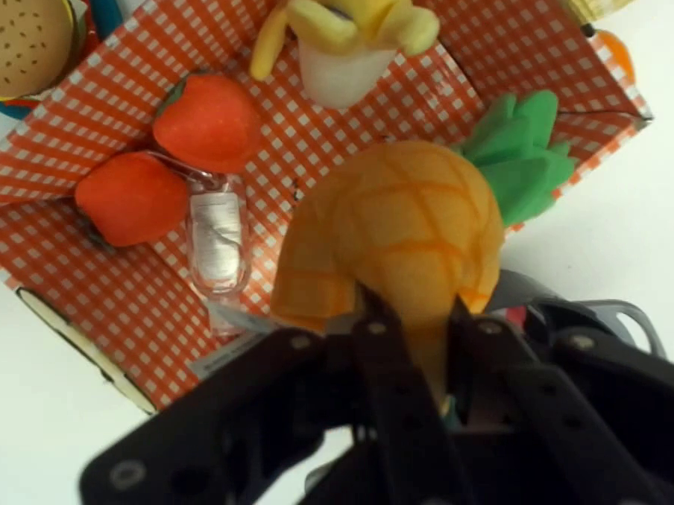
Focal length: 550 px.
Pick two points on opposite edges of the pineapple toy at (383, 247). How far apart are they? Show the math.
Physical size: about 6.5 cm
Edges: (296, 208), (490, 296)
Size in pixels = sqrt((490 - 296)^2 + (296 - 208)^2) = 213 px
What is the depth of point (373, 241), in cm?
15.3
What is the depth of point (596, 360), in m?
0.113
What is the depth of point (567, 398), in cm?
9.5
